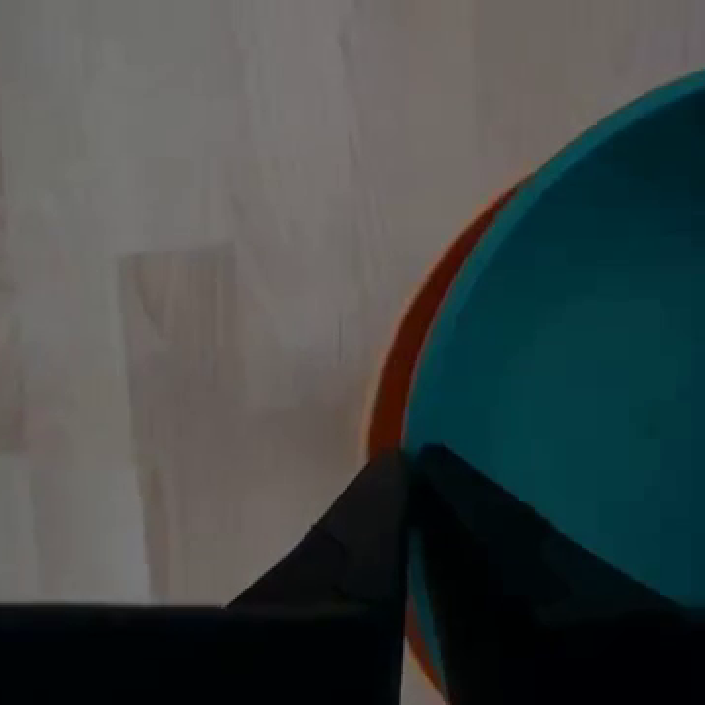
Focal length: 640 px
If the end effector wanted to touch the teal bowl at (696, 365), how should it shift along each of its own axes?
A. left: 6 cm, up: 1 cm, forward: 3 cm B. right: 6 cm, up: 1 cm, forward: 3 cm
B. right: 6 cm, up: 1 cm, forward: 3 cm
